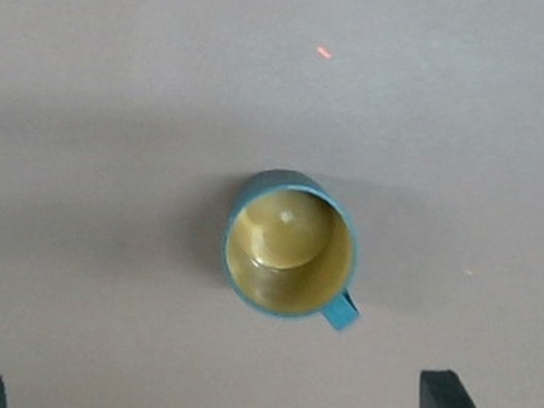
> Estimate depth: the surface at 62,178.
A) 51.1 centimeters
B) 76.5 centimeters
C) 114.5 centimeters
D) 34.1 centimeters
A) 51.1 centimeters
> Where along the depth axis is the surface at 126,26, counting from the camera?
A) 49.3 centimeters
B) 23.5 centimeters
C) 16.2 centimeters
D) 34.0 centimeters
A) 49.3 centimeters
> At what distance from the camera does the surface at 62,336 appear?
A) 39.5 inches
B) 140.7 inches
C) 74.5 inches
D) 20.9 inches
D) 20.9 inches
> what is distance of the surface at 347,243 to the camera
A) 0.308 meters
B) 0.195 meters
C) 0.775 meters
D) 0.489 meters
D) 0.489 meters
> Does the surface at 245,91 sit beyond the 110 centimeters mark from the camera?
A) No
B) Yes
A) No
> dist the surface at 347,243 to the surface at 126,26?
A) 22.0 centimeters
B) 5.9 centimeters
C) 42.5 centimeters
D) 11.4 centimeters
A) 22.0 centimeters
